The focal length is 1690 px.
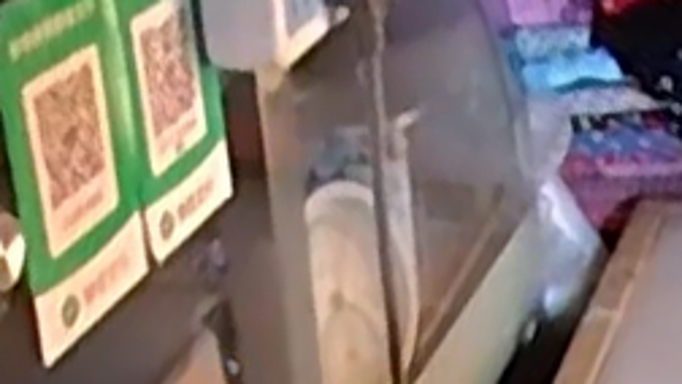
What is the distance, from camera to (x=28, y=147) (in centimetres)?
55.9

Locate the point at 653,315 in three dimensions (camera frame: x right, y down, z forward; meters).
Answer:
(0.226, 0.089, 1.210)

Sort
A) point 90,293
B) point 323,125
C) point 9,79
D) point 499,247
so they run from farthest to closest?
point 499,247 → point 323,125 → point 90,293 → point 9,79

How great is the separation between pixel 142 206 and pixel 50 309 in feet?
0.242

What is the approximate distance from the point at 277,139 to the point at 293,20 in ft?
0.320

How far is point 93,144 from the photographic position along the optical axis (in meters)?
0.602

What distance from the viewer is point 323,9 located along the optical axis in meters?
0.715

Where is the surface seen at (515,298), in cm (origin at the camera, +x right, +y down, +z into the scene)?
(13.0, 7.9, 125.0)

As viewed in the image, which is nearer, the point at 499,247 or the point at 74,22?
the point at 74,22

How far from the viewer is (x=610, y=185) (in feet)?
5.061

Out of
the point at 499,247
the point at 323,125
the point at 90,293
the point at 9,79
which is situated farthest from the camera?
the point at 499,247

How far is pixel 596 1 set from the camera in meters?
1.390

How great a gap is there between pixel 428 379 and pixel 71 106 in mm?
505

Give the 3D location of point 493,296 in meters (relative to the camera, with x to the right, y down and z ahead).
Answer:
(0.107, 0.073, 1.184)

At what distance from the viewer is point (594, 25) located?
1.422 metres

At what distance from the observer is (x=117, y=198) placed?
0.625 meters

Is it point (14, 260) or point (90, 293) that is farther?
point (90, 293)

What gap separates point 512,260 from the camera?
1220 mm

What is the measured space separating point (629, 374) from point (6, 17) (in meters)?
0.703

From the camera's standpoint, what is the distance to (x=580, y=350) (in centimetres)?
118.1

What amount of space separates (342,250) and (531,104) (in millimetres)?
365

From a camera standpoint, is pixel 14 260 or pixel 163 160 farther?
pixel 163 160

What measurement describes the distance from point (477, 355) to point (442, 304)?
0.071m
